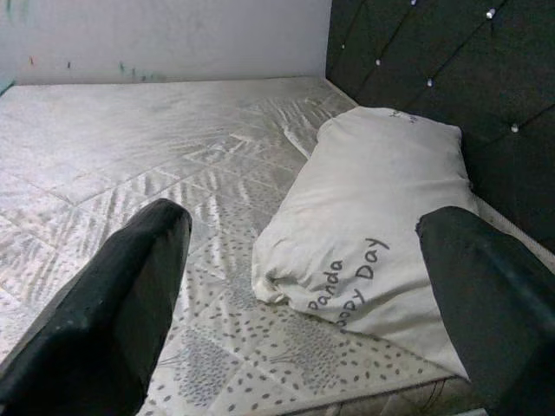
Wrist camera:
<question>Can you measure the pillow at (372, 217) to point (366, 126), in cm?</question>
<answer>Close to 29.6 cm.</answer>
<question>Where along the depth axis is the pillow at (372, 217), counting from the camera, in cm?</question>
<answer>Roughly 51.1 cm.</answer>
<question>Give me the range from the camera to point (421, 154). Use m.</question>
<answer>I'd say 0.625 m.</answer>
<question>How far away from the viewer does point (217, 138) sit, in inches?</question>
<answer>39.5 in from the camera.</answer>
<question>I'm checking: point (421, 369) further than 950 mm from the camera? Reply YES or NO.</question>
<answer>NO</answer>
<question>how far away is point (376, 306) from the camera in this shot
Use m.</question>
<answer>The depth is 0.475 m.</answer>
